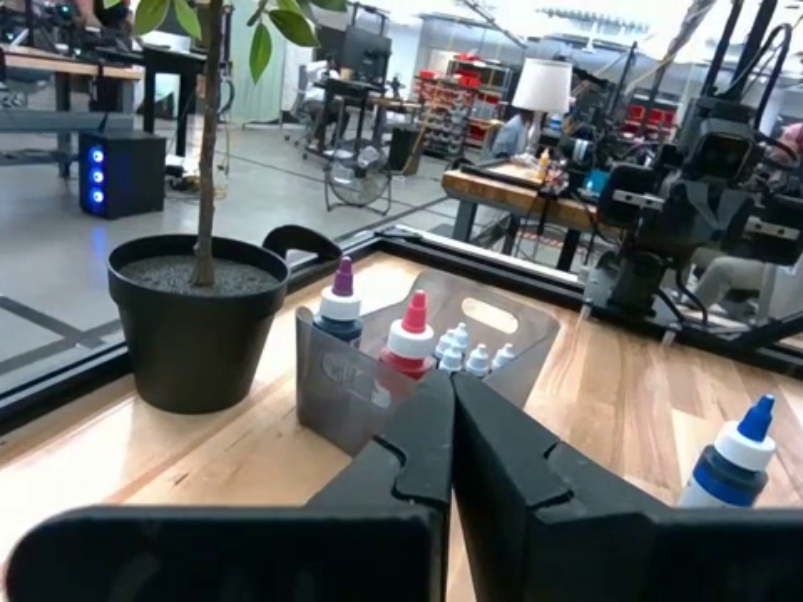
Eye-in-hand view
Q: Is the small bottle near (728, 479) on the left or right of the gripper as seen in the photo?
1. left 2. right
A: 2.
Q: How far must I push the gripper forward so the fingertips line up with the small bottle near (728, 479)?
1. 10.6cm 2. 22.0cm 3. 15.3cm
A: 3.
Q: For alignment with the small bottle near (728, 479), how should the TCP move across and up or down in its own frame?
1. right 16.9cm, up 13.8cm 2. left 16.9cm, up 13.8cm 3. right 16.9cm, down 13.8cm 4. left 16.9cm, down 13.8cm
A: 3.
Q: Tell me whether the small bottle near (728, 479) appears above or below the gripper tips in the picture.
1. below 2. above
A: 1.
